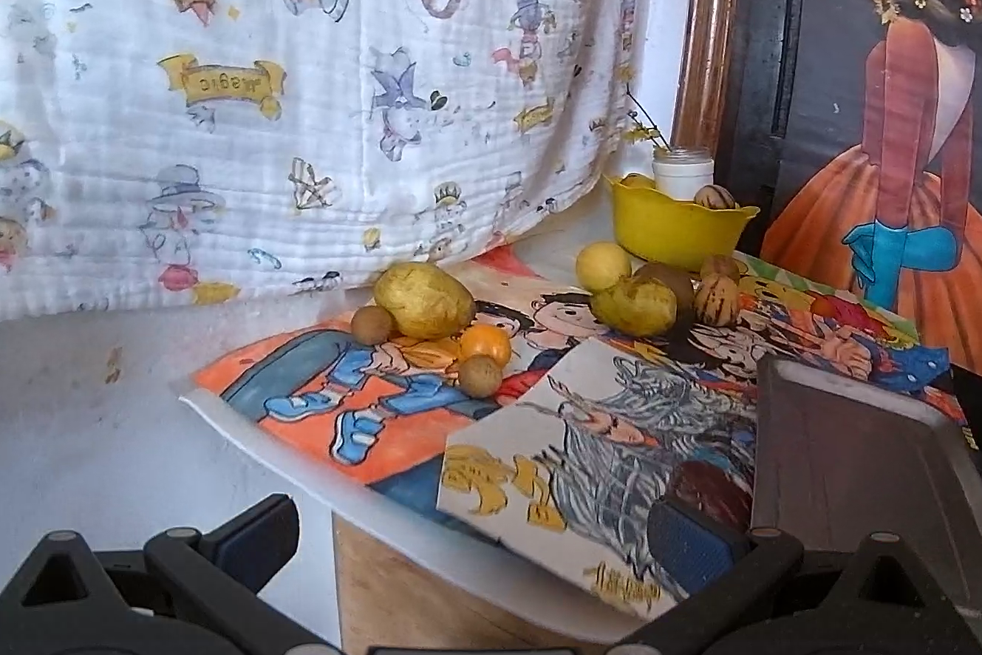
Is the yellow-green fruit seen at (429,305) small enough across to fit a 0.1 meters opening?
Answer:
yes
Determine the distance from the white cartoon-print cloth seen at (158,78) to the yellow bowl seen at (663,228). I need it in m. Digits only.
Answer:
0.578
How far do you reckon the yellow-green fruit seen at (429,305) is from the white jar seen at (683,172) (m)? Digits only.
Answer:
0.430
